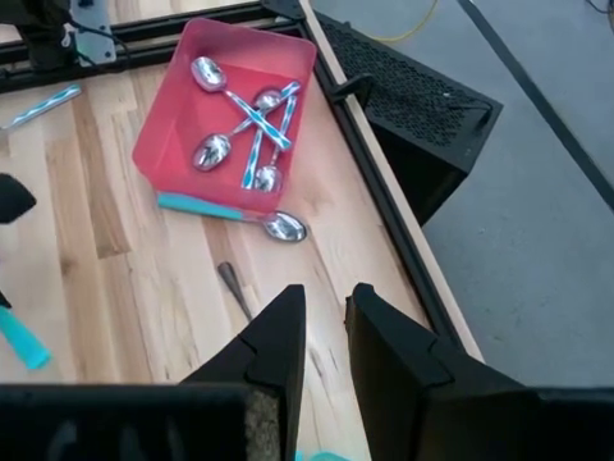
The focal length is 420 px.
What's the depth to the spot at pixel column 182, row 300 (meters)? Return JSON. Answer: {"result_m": 0.480}
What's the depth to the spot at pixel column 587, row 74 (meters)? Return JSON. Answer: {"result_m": 1.988}
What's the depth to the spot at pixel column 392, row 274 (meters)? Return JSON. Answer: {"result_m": 0.527}
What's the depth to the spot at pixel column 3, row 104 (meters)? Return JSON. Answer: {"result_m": 0.556}
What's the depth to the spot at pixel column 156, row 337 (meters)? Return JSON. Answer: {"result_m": 0.460}
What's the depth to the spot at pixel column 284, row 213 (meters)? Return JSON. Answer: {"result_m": 0.535}
